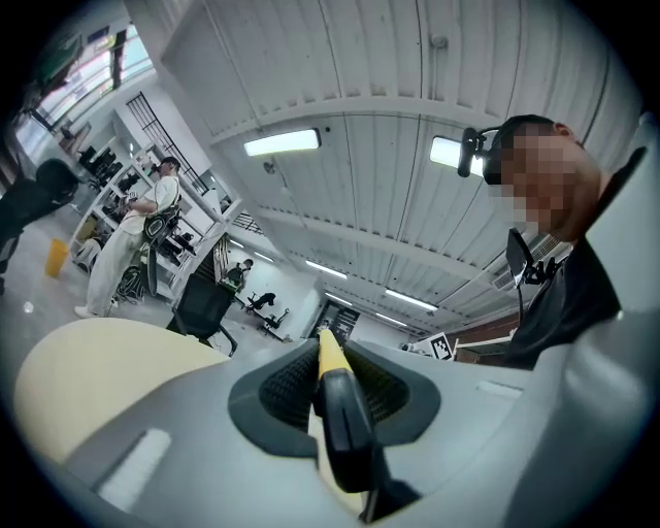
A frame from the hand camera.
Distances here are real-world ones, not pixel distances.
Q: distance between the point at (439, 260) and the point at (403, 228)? ~0.78 m
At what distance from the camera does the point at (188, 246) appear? ~2.15 m
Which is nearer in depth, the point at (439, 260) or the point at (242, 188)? The point at (439, 260)
